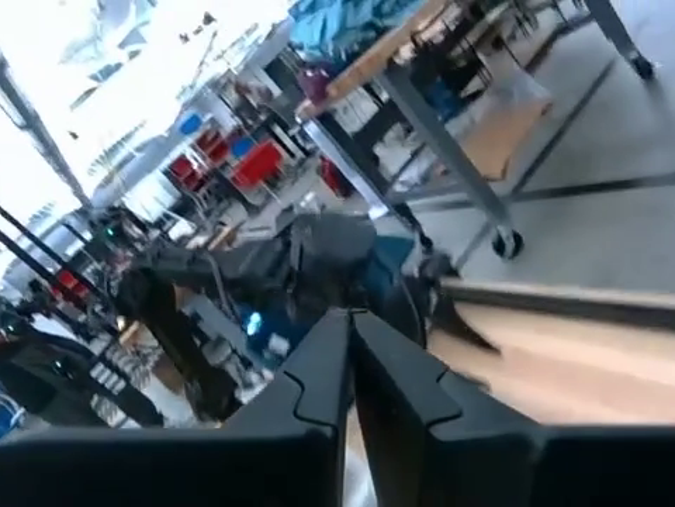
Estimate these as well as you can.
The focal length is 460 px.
How much more distant than point (407, 449) is point (530, 380)? I need it in m.
Roughly 0.47 meters
Tell me how far into the scene point (83, 142) sits, measured from the camera. I need it in m.
Roughly 4.84 meters
Tell me the distance between the camera and point (449, 210). I need it in m.
Roughly 2.89 meters
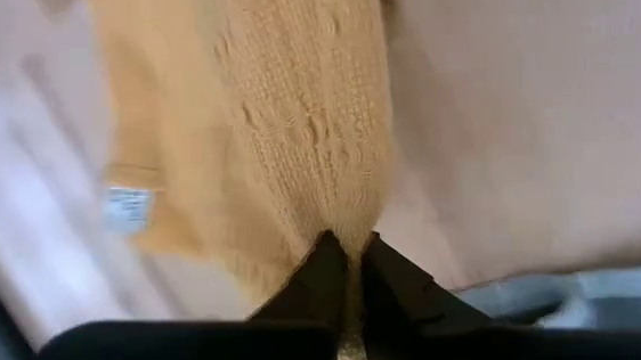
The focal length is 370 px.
Tell me how far into the scene point (478, 270) sits, measured from the camera. I need it in m.
Roughly 0.22 meters
Tell me the distance between the camera and point (32, 292). I need it in m.
Roughly 0.33 meters
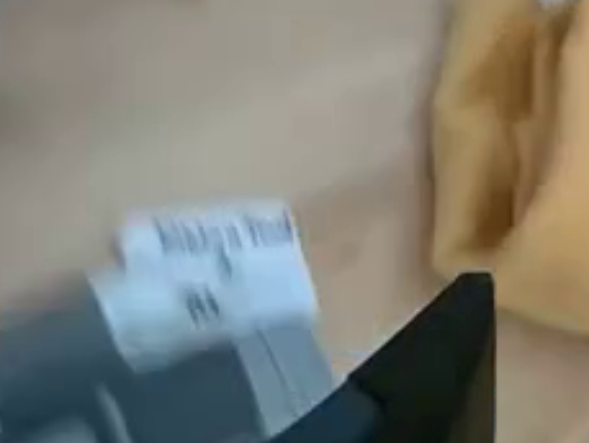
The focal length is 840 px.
Tell me how far into the scene point (57, 212) sits, measured from the camera. I need it in m.
Roughly 0.23 meters
Tell me the distance between the camera and point (219, 372). I need it in m.
Roughly 0.22 meters
